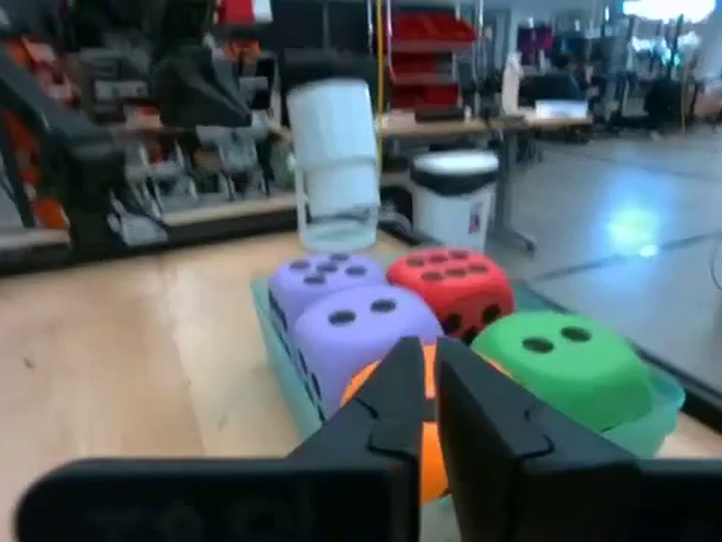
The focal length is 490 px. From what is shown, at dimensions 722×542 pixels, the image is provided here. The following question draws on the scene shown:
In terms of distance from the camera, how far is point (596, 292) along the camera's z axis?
257.7cm

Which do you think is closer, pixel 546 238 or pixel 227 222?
pixel 227 222

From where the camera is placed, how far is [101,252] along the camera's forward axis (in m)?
0.638

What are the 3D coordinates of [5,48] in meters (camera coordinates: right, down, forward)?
(-0.404, -0.252, 0.588)

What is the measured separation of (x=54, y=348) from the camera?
460 mm

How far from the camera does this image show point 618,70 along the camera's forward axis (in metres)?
5.482

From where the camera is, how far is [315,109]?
60.5 centimetres

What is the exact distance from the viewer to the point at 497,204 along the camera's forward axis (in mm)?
3349

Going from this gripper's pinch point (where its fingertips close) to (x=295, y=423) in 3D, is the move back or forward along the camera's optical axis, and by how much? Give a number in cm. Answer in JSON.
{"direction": "forward", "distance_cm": 25.2}

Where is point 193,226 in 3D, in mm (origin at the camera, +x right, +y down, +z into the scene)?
(-237, -62, 722)

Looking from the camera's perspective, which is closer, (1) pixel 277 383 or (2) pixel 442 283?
(2) pixel 442 283

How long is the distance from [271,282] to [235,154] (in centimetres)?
196.9

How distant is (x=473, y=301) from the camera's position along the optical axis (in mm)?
351

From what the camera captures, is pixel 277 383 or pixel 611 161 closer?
pixel 277 383

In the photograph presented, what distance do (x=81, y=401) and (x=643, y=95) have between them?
6.548 meters

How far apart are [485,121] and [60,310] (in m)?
2.687

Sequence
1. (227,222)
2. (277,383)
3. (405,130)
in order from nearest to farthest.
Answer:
1. (277,383)
2. (227,222)
3. (405,130)

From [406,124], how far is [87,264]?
2.444 m

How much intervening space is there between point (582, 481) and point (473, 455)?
0.114 ft

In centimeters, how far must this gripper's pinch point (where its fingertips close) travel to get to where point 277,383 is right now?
31.6

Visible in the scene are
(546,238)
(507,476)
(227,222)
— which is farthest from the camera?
(546,238)

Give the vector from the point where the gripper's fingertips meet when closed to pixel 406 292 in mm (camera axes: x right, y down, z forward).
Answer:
(16, -6, 222)

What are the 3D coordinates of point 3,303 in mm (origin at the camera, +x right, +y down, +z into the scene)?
(-380, 34, 544)

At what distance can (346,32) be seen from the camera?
422.6cm

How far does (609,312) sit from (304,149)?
86.84 inches

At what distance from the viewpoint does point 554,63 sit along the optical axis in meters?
5.419

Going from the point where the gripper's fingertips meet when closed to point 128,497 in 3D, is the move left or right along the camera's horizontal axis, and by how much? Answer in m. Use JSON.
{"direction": "left", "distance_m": 0.033}
